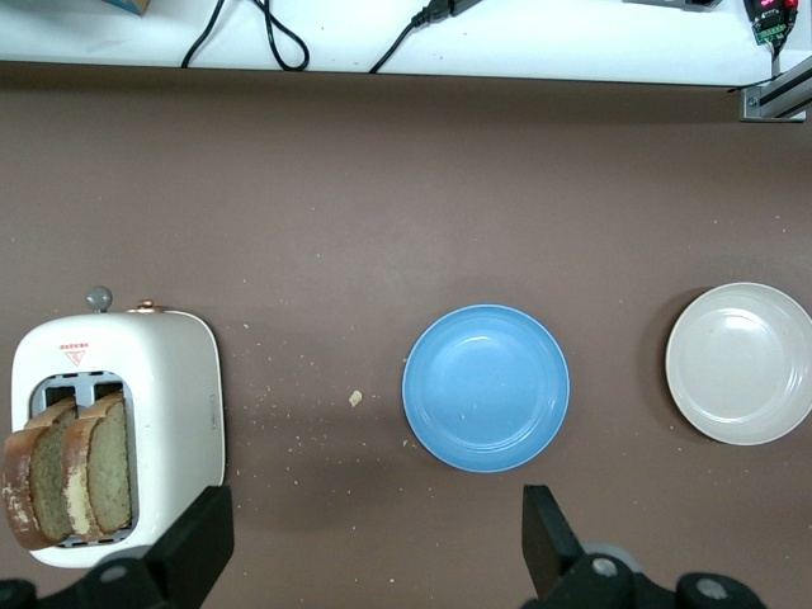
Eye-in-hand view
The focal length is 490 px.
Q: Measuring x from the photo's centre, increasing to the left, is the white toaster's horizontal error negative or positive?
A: Positive.
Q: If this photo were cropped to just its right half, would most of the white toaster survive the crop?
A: No.
